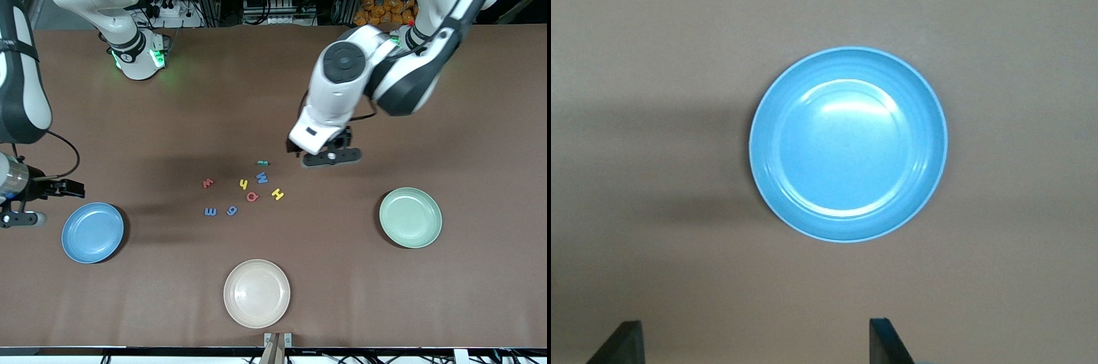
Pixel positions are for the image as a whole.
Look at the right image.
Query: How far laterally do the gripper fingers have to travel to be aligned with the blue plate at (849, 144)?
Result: right 83mm
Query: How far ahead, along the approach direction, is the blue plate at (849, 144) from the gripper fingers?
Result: 247mm
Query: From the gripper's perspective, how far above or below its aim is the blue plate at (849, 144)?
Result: up 74mm
